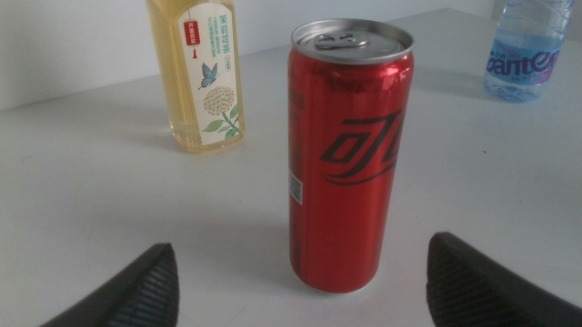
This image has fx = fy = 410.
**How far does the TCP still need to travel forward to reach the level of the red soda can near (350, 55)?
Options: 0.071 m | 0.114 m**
0.071 m

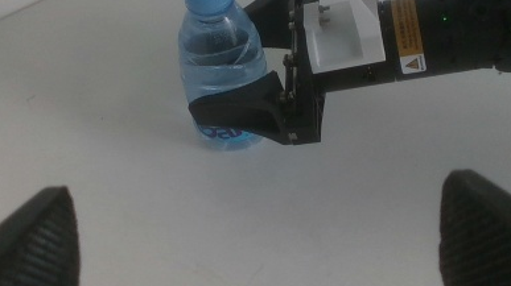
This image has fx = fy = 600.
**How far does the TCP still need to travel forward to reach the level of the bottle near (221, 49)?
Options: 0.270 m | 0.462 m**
0.270 m

